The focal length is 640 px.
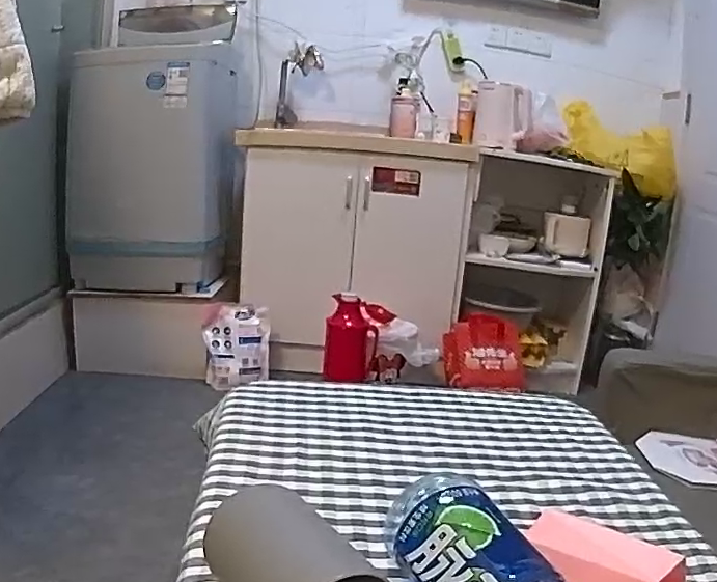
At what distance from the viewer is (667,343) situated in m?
2.167

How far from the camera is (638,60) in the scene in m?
2.247

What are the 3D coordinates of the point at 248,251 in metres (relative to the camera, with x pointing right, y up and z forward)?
(-0.352, 0.133, 2.056)

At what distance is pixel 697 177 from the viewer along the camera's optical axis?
202.6 centimetres

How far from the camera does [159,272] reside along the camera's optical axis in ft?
6.473

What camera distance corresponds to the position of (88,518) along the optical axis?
121.1 cm

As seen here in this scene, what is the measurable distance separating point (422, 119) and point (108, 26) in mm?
1231

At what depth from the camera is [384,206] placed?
2017mm

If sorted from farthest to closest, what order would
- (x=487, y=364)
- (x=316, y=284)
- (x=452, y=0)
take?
1. (x=452, y=0)
2. (x=316, y=284)
3. (x=487, y=364)

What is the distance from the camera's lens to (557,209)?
222.8 centimetres

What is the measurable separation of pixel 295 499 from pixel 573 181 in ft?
6.859

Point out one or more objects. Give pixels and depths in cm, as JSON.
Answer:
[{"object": "blue bottle", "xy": [476, 575], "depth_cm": 29.6}, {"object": "pink faceted cup", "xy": [606, 566], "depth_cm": 31.8}, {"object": "grey cup", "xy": [297, 580], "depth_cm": 27.3}]

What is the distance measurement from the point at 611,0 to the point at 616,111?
1.516 ft

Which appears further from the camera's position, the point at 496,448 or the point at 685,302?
the point at 685,302

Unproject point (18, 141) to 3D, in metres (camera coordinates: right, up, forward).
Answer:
(-0.957, 0.481, 1.635)

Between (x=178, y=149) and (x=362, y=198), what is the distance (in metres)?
0.586

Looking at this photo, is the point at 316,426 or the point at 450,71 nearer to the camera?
the point at 316,426

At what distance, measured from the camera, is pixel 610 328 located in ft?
7.514
